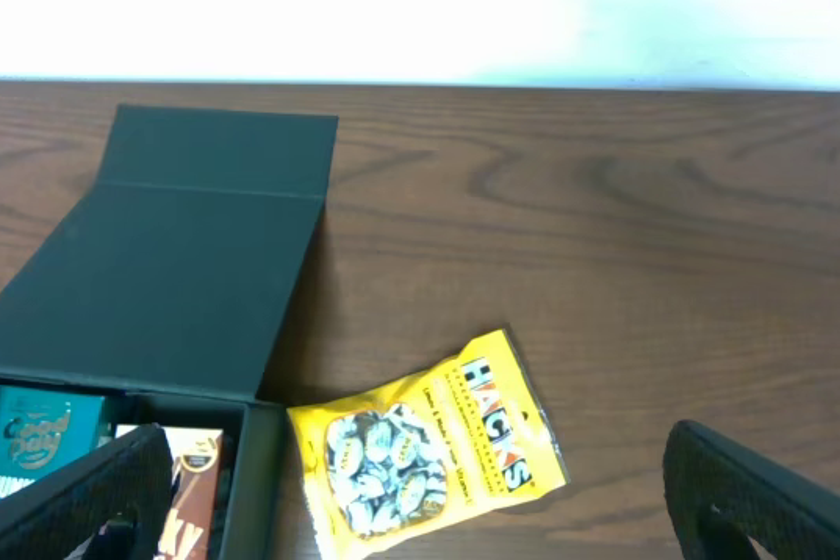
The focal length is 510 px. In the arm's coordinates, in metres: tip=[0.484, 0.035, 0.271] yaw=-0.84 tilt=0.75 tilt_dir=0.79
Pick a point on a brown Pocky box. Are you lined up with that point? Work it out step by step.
Brown Pocky box: pixel (197, 443)
Spot straight below the gripper: (432, 447)
Offset right in the picture ~ -0.158 m
Offset up in the picture ~ 0.002 m
Picture right, in the arm's axes = (cos(yaw), sin(yaw)) = (cos(-0.84), sin(-0.84)) = (0.667, -0.745)
Picture up, in the arm's axes = (-sin(yaw), cos(yaw)) = (0.745, 0.667)
Move = offset right * picture right + offset up * picture up = -0.158 * (0.667, -0.745) + 0.002 * (0.745, 0.667) = (-0.104, 0.119) m
Target = tip + move = (0.484, 0.035) + (-0.104, 0.119) = (0.380, 0.154) m
Length of the move = sqrt((-0.104)**2 + 0.119**2) = 0.158 m
Lined up (within 0.02 m)? 0.158 >= 0.02, so no
